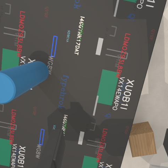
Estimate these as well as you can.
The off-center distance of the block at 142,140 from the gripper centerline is 4.4 cm right.
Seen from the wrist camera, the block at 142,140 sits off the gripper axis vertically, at 7.3 cm down.
